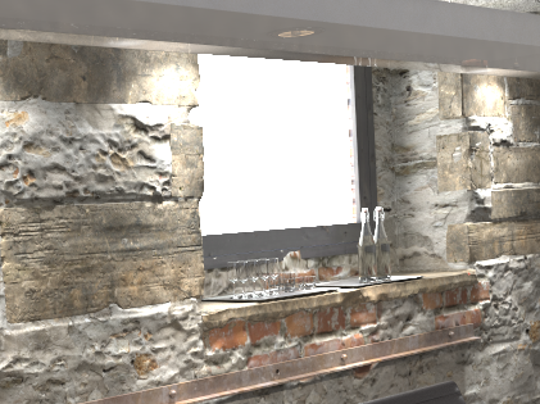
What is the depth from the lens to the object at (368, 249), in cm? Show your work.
Edge pixels: (364, 207), (368, 281)
Actual size parallel to the image plane ≈ 29.4 cm
Apparent size = sqrt((368 - 364)^2 + (281 - 207)^2) = 74 px
Focal length ≈ 1140 px
Distance from the camera = focal length * actual size / apparent size = 1140 * 29.4 / 74 = 452.9 cm
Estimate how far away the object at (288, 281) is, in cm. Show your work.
Edge pixels: (266, 282), (316, 280)
Actual size parallel to the image plane ≈ 18.9 cm
Apparent size = sqrt((316 - 266)^2 + (282 - 280)^2) = 50 px
Distance from the camera = focal length * actual size / apparent size = 1140 * 18.9 / 50 = 430.9 cm
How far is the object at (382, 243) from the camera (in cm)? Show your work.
Edge pixels: (380, 205), (383, 280)
Actual size parallel to the image plane ≈ 30.3 cm
Apparent size = sqrt((383 - 380)^2 + (280 - 205)^2) = 75 px
Distance from the camera = focal length * actual size / apparent size = 1140 * 30.3 / 75 = 460.6 cm
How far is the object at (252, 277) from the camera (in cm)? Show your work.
Edge pixels: (227, 286), (283, 286)
Actual size parallel to the image plane ≈ 20.4 cm
Apparent size = 283 - 227 = 56 px
Distance from the camera = focal length * actual size / apparent size = 1140 * 20.4 / 56 = 415.3 cm
